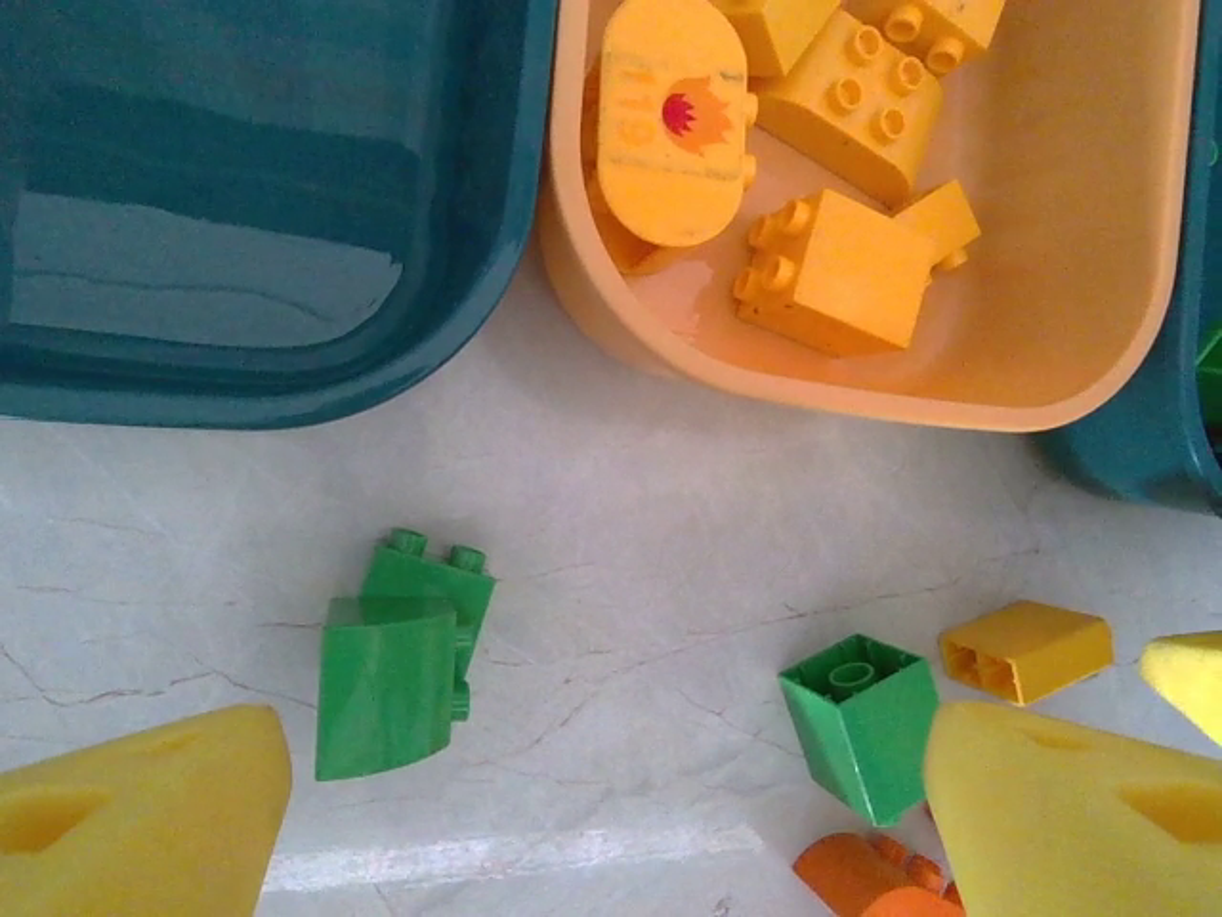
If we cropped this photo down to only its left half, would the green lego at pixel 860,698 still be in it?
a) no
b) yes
a

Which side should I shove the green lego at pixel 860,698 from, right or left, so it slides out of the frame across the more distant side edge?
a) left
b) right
b

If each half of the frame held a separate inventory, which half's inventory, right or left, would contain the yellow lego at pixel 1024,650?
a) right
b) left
a

